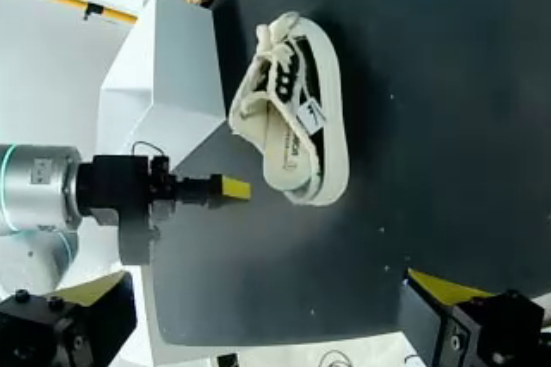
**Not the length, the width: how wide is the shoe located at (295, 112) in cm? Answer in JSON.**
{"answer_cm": 13.8}

